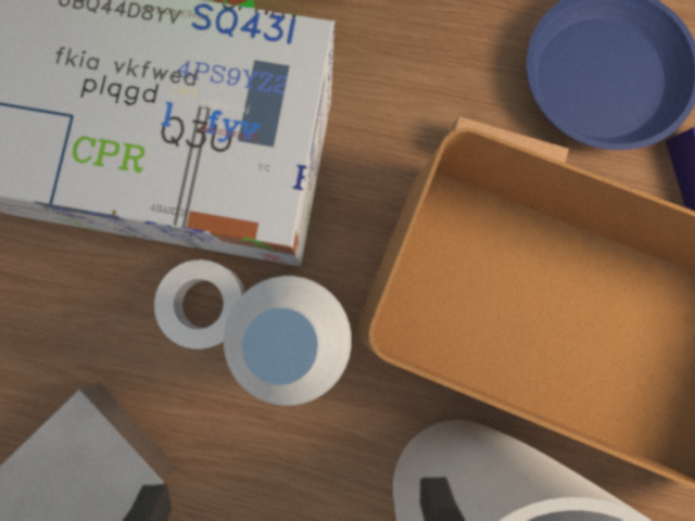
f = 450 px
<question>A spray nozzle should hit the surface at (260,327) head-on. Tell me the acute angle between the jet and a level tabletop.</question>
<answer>90°.</answer>
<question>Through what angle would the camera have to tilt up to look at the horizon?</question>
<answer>83°.</answer>
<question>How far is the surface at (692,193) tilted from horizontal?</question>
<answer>90°.</answer>
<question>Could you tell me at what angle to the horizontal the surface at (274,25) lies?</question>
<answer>0°.</answer>
